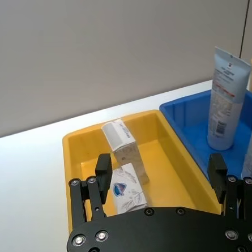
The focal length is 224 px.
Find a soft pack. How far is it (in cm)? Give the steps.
Position in the image: (127, 187)
Endpoints: (112, 191), (139, 184)
Apparent span = sqrt((139 - 112)^2 + (191 - 184)^2) = 28 px
Physical span ≈ 3.2 cm
Depth = focal length * physical span / apparent span = 224 * 3.2 / 28 = 25.6 cm
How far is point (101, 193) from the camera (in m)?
0.149
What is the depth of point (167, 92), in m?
0.596
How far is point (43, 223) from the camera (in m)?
0.350
